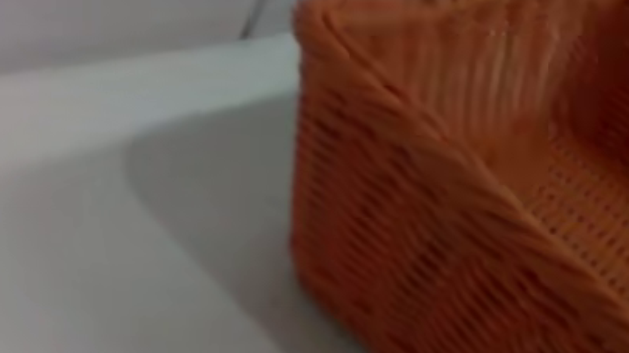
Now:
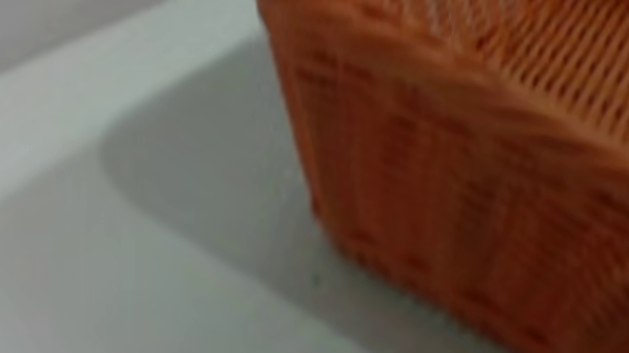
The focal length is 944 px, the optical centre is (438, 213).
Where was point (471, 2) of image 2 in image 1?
[464, 114]
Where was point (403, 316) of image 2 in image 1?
[339, 350]
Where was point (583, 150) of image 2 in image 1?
[523, 232]
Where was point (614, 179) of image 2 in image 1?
[541, 260]
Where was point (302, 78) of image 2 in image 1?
[316, 126]
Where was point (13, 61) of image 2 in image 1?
[68, 56]
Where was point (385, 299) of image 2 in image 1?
[329, 332]
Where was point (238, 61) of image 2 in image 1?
[255, 108]
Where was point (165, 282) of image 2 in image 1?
[149, 266]
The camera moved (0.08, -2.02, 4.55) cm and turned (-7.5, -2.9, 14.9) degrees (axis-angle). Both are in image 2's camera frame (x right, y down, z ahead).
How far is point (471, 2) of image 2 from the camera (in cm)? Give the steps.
In image 1: (464, 114)
Lens distortion: small
With the camera's turn undone = (464, 114) rotated by (7.5, 2.9, -14.9) degrees = (469, -22)
Shift in y = -22 - 2 = -24 px
Pixels from centre = -22 - 213 = -235 px
Depth = (focal length × move down - pixels from centre × move ahead) / shift = (944 × (-2.02) - (-235) × 4.55) / (-24) = (-1906.88 - (-1069.25)) / (-24) = -837.63 / (-24) = 34.9 cm
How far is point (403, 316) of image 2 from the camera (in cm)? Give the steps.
In image 1: (339, 350)
Lens distortion: small
With the camera's turn undone = (339, 350) rotated by (7.5, 2.9, -14.9) degrees = (410, 241)
Shift in y = 241 - 316 = -75 px
Pixels from centre = 241 - 213 = 28 px
Depth = (focal length × move down - pixels from centre × move ahead) / shift = (944 × (-2.02) - 28 × 4.55) / (-75) = (-1906.88 - 127.4) / (-75) = -2034.28 / (-75) = 27.1 cm
